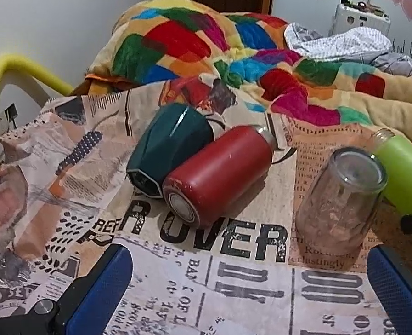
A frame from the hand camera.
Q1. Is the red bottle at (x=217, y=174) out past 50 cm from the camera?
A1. No.

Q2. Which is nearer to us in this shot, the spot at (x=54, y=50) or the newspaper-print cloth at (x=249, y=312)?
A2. The newspaper-print cloth at (x=249, y=312).

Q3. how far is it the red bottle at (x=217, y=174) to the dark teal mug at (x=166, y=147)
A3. 5.9 cm.

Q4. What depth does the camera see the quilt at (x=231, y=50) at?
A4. 83.5 cm.

